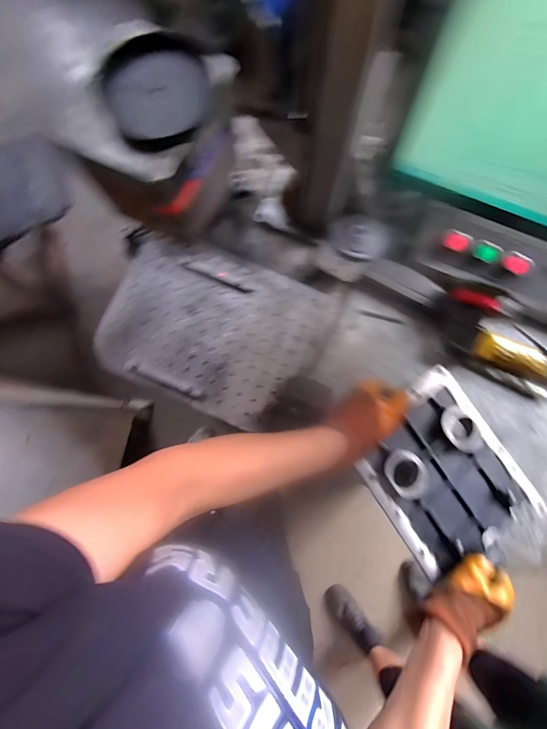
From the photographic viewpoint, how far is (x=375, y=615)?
3.603 feet

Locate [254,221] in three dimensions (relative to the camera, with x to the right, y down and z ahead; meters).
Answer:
(-0.035, -0.257, 0.583)

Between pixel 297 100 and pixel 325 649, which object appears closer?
pixel 297 100

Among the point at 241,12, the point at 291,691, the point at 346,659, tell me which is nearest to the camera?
the point at 291,691

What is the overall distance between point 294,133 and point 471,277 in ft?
1.091

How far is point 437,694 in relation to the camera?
1.099 ft

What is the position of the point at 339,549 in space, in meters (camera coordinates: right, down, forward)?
(0.247, 0.690, 1.210)

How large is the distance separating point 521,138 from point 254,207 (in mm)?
401

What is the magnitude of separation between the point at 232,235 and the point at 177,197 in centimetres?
32.2

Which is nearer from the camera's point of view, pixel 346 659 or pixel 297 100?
pixel 297 100

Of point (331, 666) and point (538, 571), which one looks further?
point (538, 571)

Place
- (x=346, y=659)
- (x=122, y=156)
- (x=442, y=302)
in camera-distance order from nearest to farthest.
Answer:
(x=122, y=156)
(x=442, y=302)
(x=346, y=659)

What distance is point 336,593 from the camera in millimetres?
1154

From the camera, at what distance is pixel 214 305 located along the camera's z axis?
562 millimetres

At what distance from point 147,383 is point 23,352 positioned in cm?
103.2

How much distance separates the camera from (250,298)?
56.3 cm

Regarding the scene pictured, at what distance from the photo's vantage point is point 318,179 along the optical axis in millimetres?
454

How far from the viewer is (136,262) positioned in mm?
566

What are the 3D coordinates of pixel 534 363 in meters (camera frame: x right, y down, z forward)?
(0.411, -0.001, 0.510)

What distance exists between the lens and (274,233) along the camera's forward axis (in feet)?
1.904

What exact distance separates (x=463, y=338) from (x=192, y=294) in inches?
17.55

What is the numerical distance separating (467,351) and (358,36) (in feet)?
1.356

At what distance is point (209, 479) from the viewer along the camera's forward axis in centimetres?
31.2
